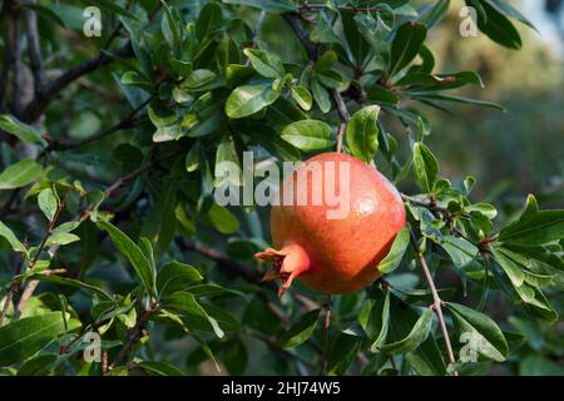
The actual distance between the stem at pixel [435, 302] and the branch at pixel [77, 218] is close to 11 inches.
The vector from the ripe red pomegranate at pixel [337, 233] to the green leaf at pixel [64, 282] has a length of 7 inches.
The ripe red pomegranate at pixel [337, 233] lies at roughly 28 inches from the camera.
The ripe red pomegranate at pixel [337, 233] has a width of 3 inches.
